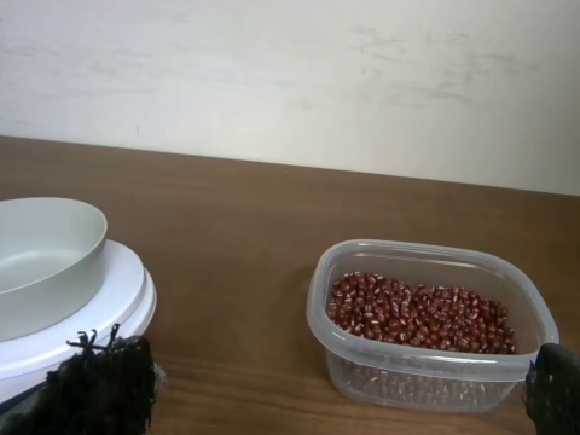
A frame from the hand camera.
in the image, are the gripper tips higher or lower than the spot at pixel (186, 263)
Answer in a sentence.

The gripper tips are lower in the image.

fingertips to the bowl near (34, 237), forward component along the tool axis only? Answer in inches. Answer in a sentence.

Looking down the gripper's axis, the fingertips are behind the bowl near (34, 237) by 7.8 in.

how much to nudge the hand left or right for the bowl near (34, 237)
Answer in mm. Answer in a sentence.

The sideways correction needed to align the end effector with the bowl near (34, 237) is 249 mm to the left.

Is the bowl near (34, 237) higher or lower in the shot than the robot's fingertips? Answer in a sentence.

In the shot, the bowl near (34, 237) appears higher than the robot's fingertips.

